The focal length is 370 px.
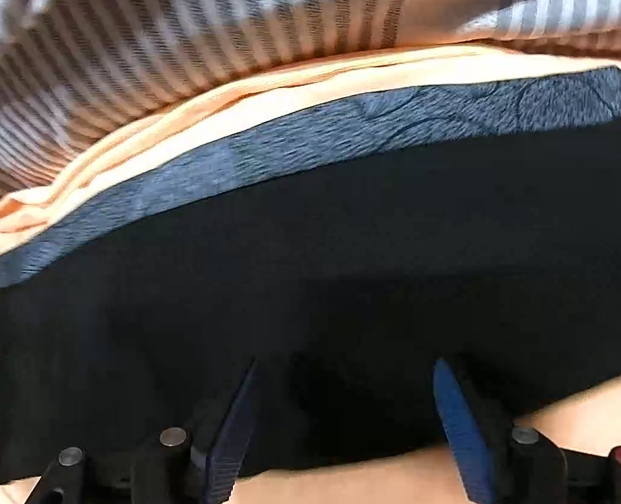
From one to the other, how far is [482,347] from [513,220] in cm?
6.1

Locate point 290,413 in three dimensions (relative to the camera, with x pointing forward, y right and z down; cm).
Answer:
(14.9, -1.0, 7.0)

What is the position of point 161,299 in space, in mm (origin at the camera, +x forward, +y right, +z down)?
(185, -80, 24)

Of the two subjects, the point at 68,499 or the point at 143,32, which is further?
the point at 143,32

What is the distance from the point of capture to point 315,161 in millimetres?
191

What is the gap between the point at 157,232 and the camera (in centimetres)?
20.3

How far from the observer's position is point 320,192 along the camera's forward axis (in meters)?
0.182

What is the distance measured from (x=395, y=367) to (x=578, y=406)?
3.41 inches

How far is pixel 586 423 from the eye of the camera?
0.375ft

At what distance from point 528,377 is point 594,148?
0.434ft

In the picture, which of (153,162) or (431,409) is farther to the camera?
(153,162)

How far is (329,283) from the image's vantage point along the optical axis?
0.162 m

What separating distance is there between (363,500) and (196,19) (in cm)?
24.9

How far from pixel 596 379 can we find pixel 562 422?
0.082 feet

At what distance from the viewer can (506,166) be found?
0.161 m

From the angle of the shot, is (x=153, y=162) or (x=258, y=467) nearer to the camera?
(x=258, y=467)

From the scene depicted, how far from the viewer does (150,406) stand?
0.167 metres

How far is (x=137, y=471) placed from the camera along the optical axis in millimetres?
65

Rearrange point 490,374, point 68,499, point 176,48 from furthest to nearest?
1. point 176,48
2. point 490,374
3. point 68,499

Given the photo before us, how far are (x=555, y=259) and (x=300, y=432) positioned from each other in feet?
0.451

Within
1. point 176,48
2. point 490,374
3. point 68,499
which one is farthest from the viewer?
point 176,48

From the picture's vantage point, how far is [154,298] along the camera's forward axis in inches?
7.34

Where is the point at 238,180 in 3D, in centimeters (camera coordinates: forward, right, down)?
(20.0, -4.0, -4.0)
